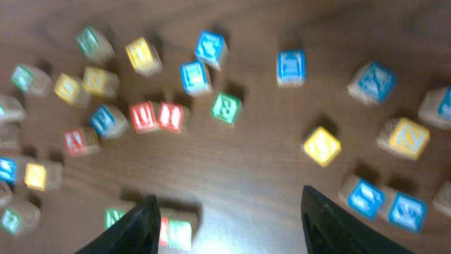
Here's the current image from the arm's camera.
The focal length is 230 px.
from the camera's view, the green cube located at (226, 109) is, relative to the pale wooden cube located at (30, 78), on the right.
If the robot picked up the pale wooden cube located at (30, 78), it would carry it to the yellow-faced cube located at (321, 144) by moving it to the right in the frame.
Sliding the pale wooden cube located at (30, 78) over to the yellow-faced cube located at (321, 144) would move it in the image in this vertical direction: down.
